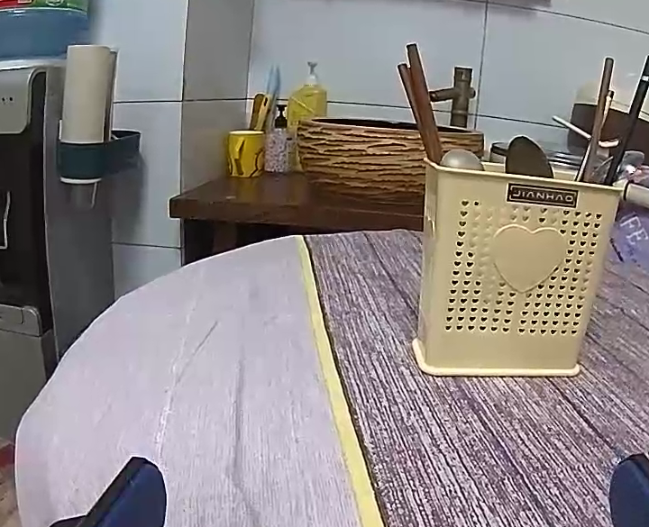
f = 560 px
The surface at (94, 269) has a depth from the camera of 42.2 inches.
Along the optical axis, the surface at (436, 152) is offset behind the surface at (470, 526) by 6.2 inches.
Out of the surface at (233, 222) and the surface at (269, 118), closest to the camera is the surface at (233, 222).
